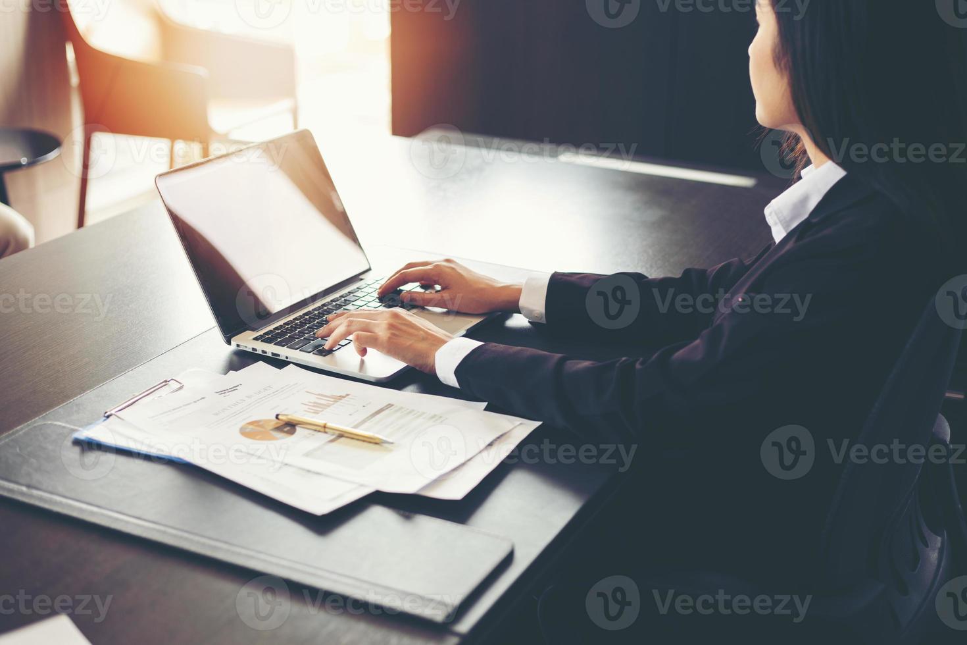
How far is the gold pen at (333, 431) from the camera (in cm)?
97.6
